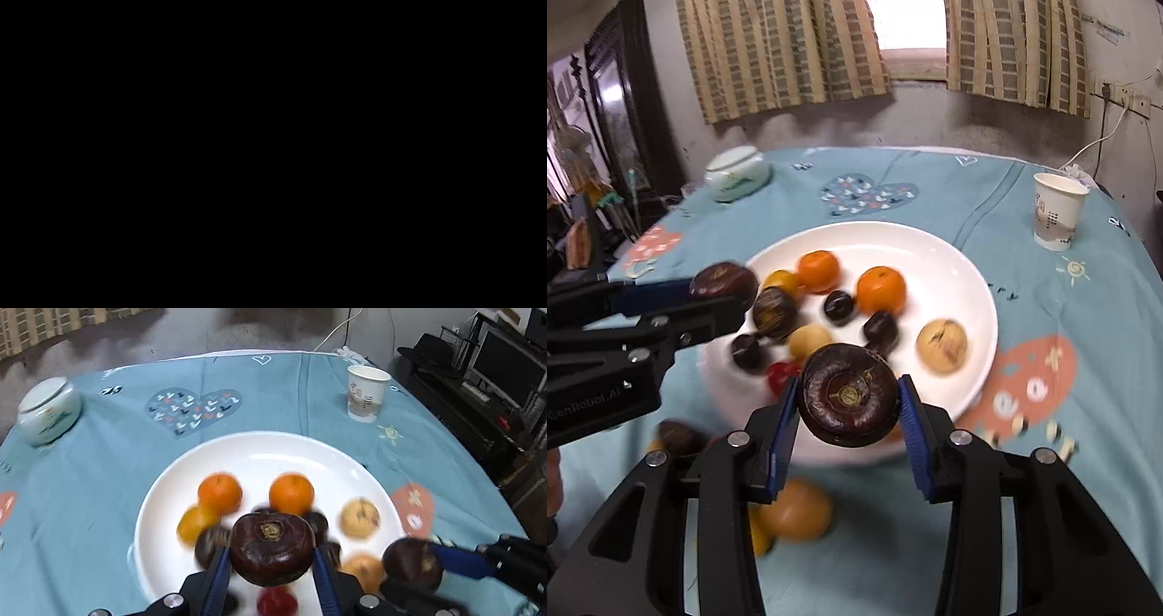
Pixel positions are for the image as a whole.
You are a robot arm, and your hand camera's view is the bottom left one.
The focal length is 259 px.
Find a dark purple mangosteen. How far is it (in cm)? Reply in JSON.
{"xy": [270, 552], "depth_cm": 11.0}
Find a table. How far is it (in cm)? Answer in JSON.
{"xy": [102, 488], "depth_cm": 27.5}
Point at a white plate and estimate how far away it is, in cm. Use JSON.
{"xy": [253, 455], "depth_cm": 30.9}
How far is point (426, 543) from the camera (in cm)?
14.1
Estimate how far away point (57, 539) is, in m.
0.22
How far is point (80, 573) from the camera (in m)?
0.20
